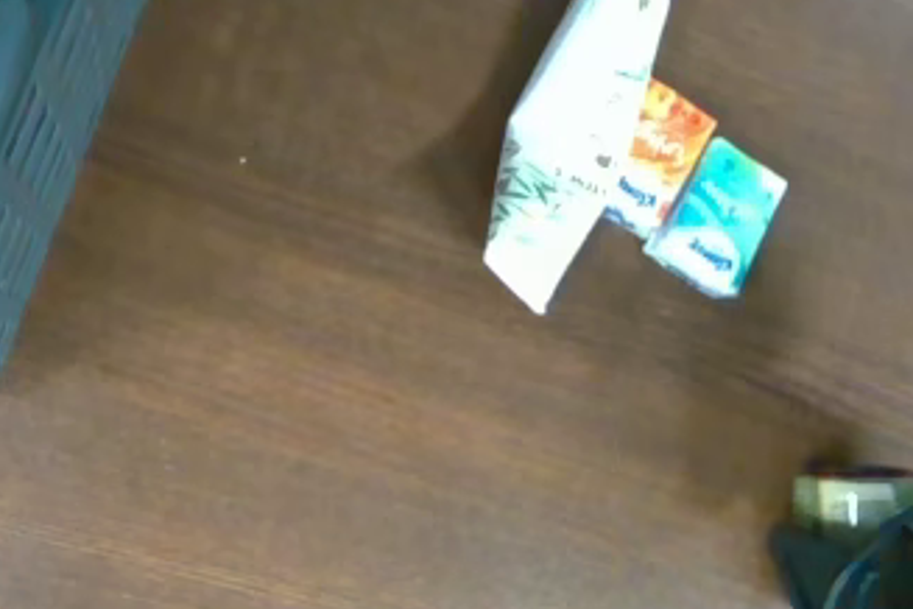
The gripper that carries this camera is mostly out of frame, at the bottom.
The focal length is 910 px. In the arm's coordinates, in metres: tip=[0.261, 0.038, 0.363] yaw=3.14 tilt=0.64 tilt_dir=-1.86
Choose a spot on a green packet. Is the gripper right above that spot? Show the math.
Green packet: pixel (707, 241)
Where the gripper would land: (279, 438)
Offset right in the picture ≈ 0.223 m
Offset up in the picture ≈ 0.105 m
Picture right, in the arm's axes = (cos(yaw), sin(yaw)) = (cos(3.14), sin(3.14)) = (-1.000, 0.002)
Picture up, in the arm's axes = (-sin(yaw), cos(yaw)) = (-0.002, -1.000)
Move = offset right · picture right + offset up · picture up = 0.223 · (-1.000, 0.002) + 0.105 · (-0.002, -1.000) = (-0.223, -0.105) m
Goal = tip + move = (0.261, 0.038) + (-0.223, -0.105) = (0.038, -0.067) m
Distance to move = √((-0.223)² + (-0.105)²) = 0.246 m
Lined up (within 0.02 m)? 0.246 ≥ 0.02, so no
